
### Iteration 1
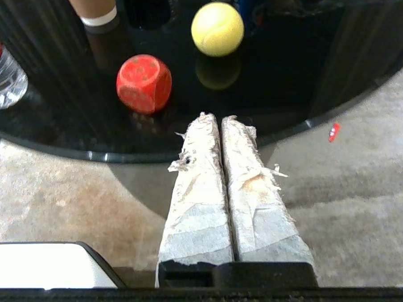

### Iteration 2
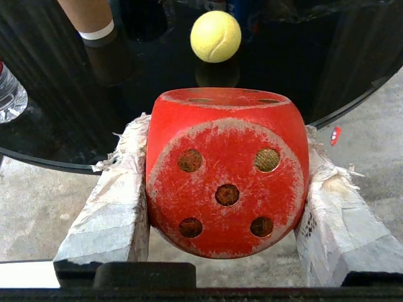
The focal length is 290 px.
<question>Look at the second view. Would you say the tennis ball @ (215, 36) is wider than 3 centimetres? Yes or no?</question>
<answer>Yes.</answer>
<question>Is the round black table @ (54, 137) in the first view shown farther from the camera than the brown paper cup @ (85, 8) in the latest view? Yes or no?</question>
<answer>No.</answer>
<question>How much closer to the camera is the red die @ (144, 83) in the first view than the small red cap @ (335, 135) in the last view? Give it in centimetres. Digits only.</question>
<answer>48.2</answer>
